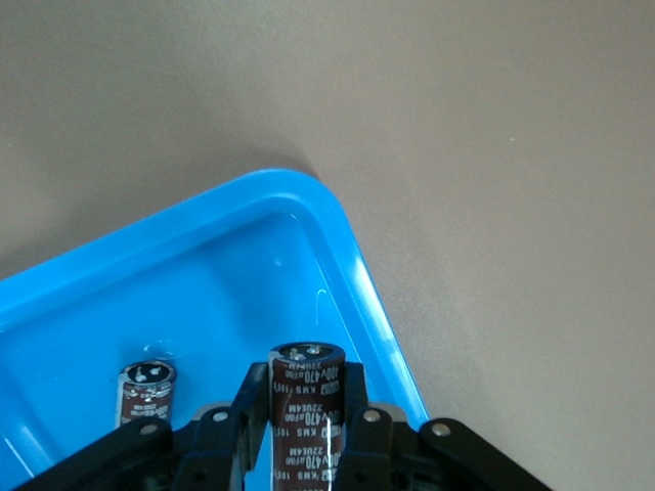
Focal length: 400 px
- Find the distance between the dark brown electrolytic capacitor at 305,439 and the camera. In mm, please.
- 142 mm.
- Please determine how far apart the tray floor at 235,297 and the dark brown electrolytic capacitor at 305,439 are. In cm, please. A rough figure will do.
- 11 cm.
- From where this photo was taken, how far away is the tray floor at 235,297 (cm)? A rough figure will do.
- 23 cm.
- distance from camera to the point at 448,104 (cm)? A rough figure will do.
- 22 cm.
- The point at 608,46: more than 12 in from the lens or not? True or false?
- False.
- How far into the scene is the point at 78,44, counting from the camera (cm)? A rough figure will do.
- 20 cm.
